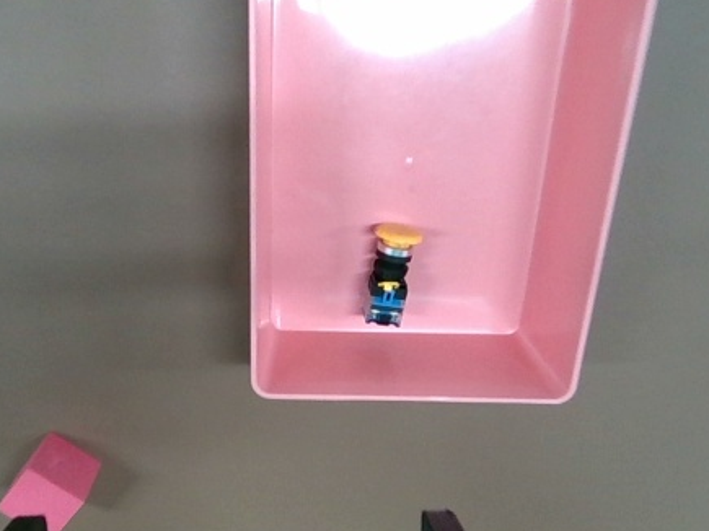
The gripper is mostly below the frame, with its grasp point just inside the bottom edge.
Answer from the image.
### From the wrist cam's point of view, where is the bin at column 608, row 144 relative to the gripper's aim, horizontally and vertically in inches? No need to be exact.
Right by 9 in and up by 5 in.

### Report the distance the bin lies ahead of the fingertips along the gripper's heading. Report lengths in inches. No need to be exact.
Roughly 10 in.

